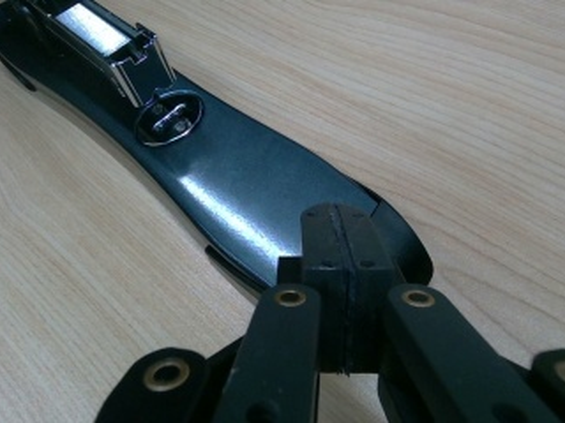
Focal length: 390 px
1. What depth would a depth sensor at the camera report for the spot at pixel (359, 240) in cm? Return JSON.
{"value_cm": 7.8}
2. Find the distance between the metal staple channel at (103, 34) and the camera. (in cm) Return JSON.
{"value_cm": 13.2}
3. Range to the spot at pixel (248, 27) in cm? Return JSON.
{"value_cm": 19.6}
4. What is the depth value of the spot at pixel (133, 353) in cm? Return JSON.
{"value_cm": 12.4}
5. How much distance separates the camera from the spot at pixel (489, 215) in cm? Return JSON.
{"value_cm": 13.1}
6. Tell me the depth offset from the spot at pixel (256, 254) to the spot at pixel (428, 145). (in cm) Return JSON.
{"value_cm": 3.2}
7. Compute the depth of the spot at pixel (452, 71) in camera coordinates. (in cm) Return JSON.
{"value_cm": 16.5}
